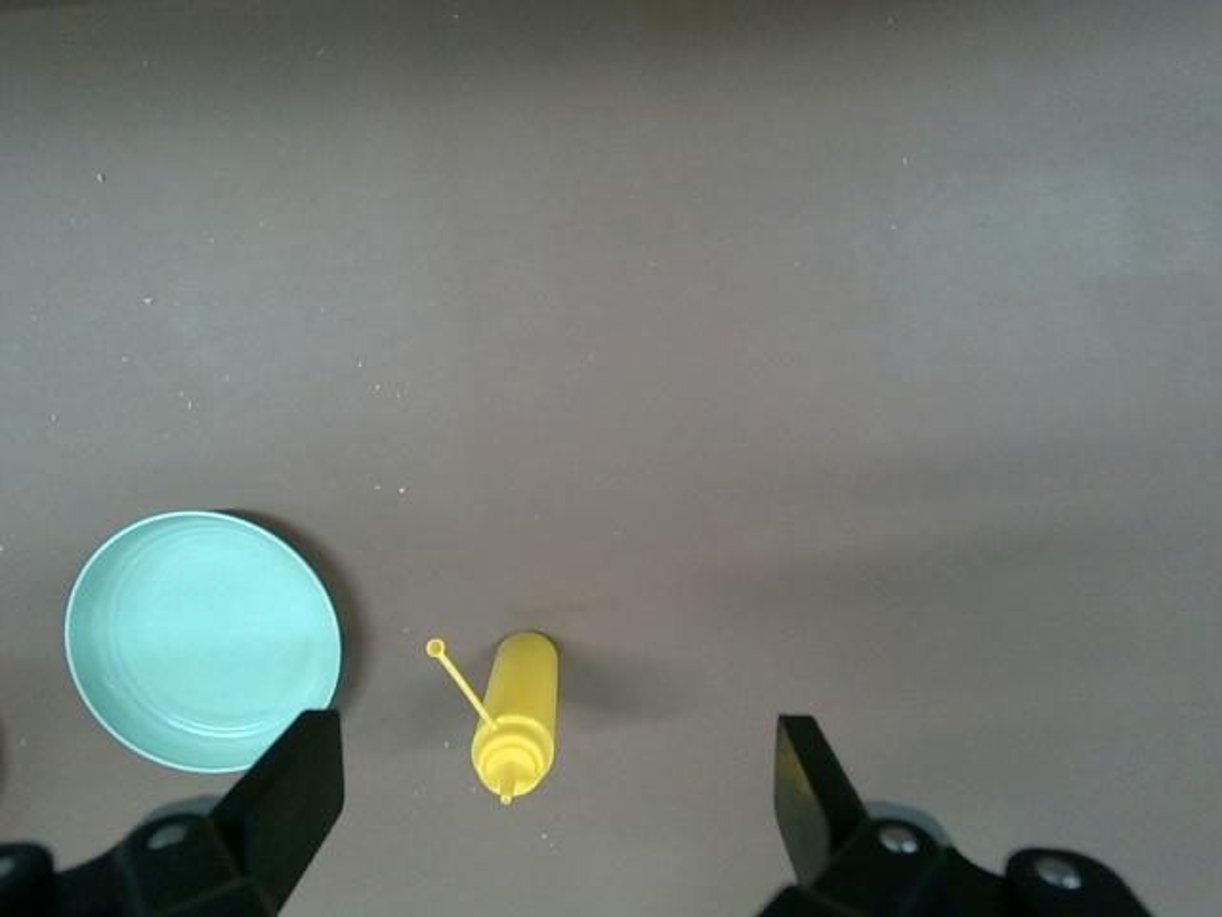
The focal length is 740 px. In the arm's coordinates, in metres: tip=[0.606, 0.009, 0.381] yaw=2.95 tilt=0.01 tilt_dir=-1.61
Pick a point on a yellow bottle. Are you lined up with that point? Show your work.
Yellow bottle: at (516, 736)
Where the gripper would land: (597, 489)
Error right in the picture: about -0.045 m
Error up in the picture: about -0.117 m
Picture right, in the arm's axes = (cos(yaw), sin(yaw)) = (cos(2.95), sin(2.95)) = (-0.982, 0.190)
Picture up, in the arm's axes = (-sin(yaw), cos(yaw)) = (-0.190, -0.982)
Move = error right * picture right + error up * picture up = -0.045 * (-0.982, 0.190) + (-0.117) * (-0.190, -0.982) = (0.066, 0.106) m
Goal = tip + move = (0.606, 0.009) + (0.066, 0.106) = (0.672, 0.115) m
Distance to move = sqrt(0.066^2 + 0.106^2) = 0.125 m
Lined up (within 0.02 m)? 0.125 >= 0.02, so no
